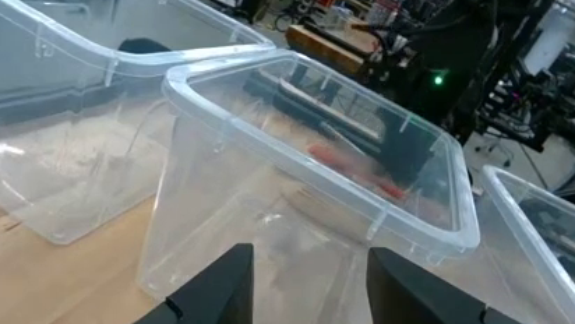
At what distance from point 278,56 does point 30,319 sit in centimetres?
27.1

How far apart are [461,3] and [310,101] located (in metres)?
0.185

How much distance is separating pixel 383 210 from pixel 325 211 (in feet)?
0.097

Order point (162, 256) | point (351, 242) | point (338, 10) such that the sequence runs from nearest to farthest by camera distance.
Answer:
point (351, 242), point (162, 256), point (338, 10)

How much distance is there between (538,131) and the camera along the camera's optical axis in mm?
2992

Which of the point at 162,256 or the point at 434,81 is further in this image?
the point at 434,81

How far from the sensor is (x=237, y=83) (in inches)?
13.27

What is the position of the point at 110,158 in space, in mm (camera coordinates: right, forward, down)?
(-116, 292, -2)

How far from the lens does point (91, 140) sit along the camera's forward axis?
0.278 metres

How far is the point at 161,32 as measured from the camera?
0.487 meters

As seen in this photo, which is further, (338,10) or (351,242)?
(338,10)

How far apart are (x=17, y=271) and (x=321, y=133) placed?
0.952 ft

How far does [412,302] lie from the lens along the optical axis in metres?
0.079

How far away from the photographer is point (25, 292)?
0.269 m

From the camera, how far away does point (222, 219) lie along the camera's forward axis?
0.246m

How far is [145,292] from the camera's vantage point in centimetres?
30.8

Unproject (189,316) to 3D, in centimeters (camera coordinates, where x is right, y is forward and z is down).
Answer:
(-1.5, 6.8, 2.4)

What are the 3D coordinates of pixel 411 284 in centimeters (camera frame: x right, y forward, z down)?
(2.3, 8.3, 2.3)

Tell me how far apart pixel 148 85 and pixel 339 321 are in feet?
0.560

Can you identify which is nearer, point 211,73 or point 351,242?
point 351,242

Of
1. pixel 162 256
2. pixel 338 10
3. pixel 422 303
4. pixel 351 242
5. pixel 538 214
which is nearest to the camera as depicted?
pixel 422 303

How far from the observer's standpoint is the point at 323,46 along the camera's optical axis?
253.5 cm

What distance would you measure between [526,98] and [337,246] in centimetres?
327.9
